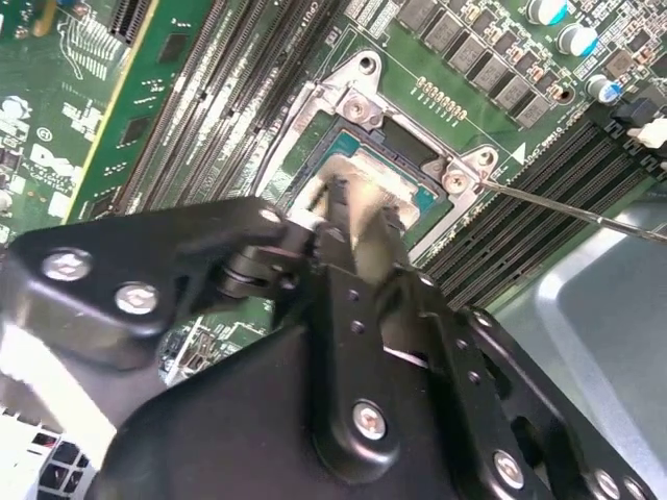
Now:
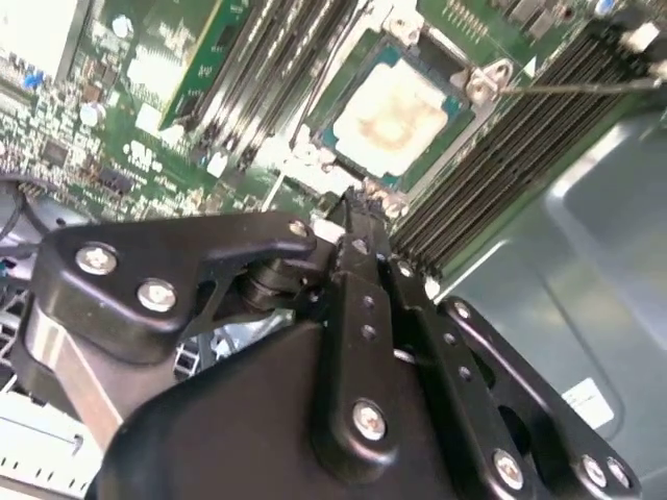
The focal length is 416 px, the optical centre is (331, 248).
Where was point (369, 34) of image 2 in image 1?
[321, 117]
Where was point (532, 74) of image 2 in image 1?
[521, 161]
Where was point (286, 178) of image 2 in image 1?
hidden
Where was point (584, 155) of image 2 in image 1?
[581, 247]
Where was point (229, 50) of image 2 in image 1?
[149, 136]
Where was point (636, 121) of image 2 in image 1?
[644, 214]
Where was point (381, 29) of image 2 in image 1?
[335, 113]
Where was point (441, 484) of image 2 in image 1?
on the gripper
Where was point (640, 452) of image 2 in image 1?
out of view
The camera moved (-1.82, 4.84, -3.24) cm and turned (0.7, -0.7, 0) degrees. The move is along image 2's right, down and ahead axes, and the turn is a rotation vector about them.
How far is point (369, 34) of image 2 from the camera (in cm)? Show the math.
Same point in image 1: (321, 117)
Lens distortion: small
Corrected for the turn = (321, 117) rotated by (-0.7, 0.7, 0) degrees = (326, 123)
Parallax in y = 123 - 34 = 89 px
Pixels from centre = 123 - 248 = -125 px
Depth = (focal length * move down - pixels from centre * move ahead) / parallax = (416 * 4.84 - (-125) * (-3.24)) / 89 = (2013.44 - 405) / 89 = 1608.44 / 89 = 18.1 cm
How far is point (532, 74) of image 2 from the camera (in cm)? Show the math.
Same point in image 1: (521, 161)
Lens distortion: small
Corrected for the turn = (521, 161) rotated by (-0.7, 0.7, 0) degrees = (527, 166)
Parallax in y = 166 - 74 = 92 px
Pixels from centre = 166 - 248 = -82 px
Depth = (focal length * move down - pixels from centre * move ahead) / parallax = (416 * 4.84 - (-82) * (-3.24)) / 92 = (2013.44 - 265.68) / 92 = 1747.76 / 92 = 19.0 cm
